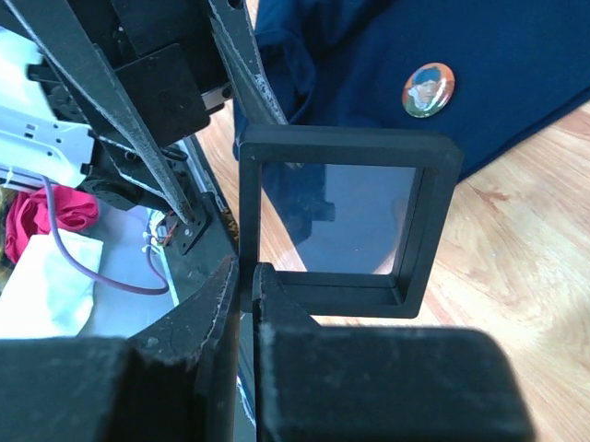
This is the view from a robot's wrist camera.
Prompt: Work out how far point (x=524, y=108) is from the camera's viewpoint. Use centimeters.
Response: 26.9 cm

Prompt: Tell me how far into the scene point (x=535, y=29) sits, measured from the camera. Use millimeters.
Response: 279 mm

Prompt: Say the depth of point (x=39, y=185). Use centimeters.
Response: 73.6 cm

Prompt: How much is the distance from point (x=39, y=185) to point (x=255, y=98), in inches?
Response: 29.2 in

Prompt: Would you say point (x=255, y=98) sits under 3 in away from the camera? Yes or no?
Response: no

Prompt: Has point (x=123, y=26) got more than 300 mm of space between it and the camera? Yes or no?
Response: no

